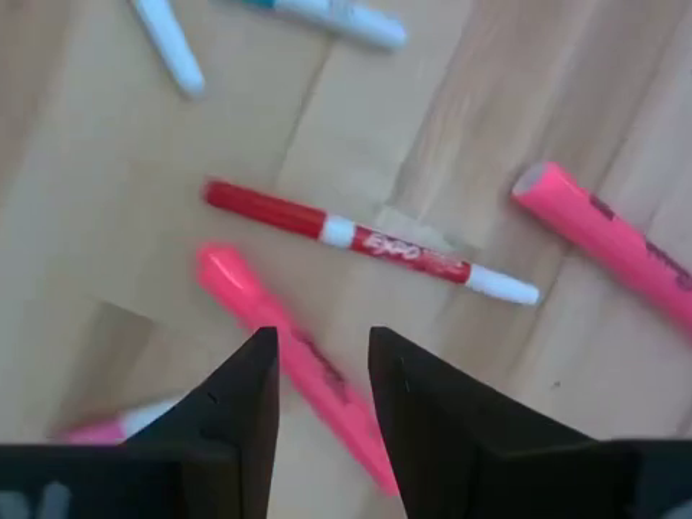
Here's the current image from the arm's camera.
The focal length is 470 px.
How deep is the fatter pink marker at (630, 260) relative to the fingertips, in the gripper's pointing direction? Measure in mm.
69 mm.
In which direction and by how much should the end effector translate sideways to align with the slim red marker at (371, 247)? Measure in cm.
Right: 2.5 cm.
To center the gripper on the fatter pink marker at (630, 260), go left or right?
Right.
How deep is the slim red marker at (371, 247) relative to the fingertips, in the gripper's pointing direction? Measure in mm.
74 mm.
